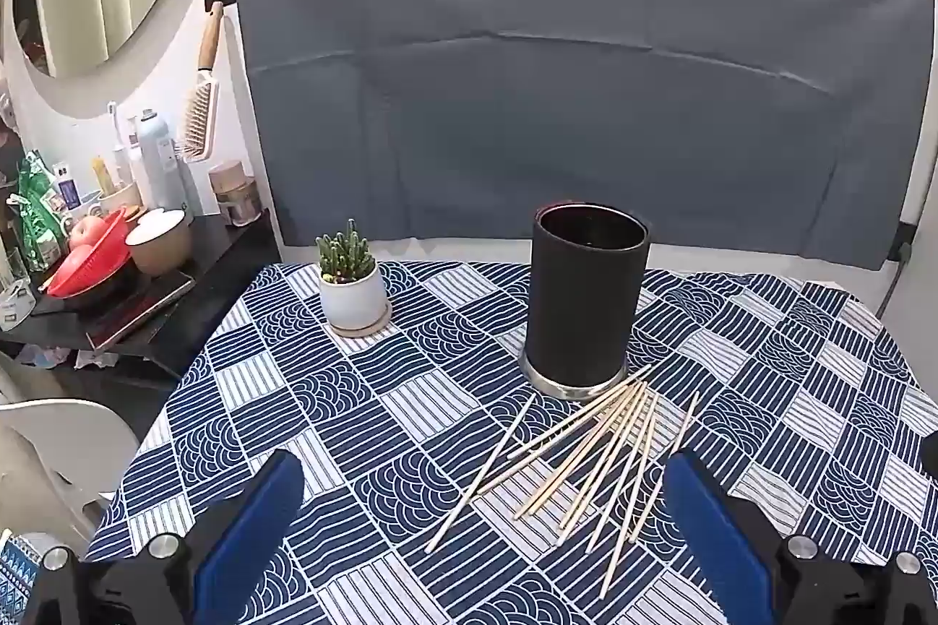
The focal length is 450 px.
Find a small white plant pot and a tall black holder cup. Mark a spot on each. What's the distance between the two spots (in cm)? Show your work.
Small white plant pot: pixel (355, 305), depth ≈ 49.1 cm
Tall black holder cup: pixel (588, 256), depth ≈ 34.9 cm
Difference across the image ≈ 23.1 cm
Depth difference = 49.1 - 34.9 = 14.2 cm
Total distance = sqrt(difference across the image^2 + depth difference^2) = sqrt(23.1^2 + 14.2^2) = 27.1 cm
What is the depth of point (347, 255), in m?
0.48
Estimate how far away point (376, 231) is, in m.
0.70
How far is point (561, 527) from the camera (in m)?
0.32
